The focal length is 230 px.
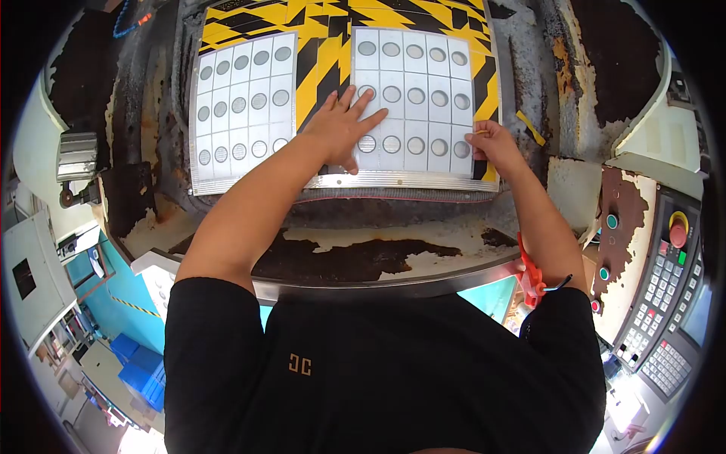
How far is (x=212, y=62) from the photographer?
1.063ft

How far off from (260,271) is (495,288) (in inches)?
61.14

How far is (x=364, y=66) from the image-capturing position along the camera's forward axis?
14.12 inches

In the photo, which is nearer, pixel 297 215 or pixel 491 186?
pixel 491 186

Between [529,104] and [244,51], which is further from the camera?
[529,104]

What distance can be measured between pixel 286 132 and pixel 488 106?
0.407 meters

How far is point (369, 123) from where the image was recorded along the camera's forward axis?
361 mm

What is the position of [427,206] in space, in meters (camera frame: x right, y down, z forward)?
(0.180, -0.064, 0.636)

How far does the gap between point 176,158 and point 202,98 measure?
13.41 inches

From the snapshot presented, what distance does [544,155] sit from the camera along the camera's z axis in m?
0.558

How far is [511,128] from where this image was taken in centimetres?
58.1

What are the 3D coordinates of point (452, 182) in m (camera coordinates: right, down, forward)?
(0.179, -0.094, 0.438)

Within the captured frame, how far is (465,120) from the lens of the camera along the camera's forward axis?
387 mm

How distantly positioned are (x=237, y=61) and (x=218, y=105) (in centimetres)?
10.2

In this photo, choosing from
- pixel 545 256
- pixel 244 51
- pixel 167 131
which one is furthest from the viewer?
pixel 167 131

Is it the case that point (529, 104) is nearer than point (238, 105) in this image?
No

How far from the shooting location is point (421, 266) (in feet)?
1.421

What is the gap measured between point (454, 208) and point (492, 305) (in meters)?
1.254

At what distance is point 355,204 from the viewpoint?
0.636 metres

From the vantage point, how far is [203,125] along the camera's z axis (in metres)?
0.373

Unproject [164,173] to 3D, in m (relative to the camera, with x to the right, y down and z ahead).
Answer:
(-0.662, -0.184, 0.552)

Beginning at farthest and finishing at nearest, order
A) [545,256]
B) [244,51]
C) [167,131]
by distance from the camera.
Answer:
[167,131] > [244,51] > [545,256]

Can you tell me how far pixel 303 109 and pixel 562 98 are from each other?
0.671 meters
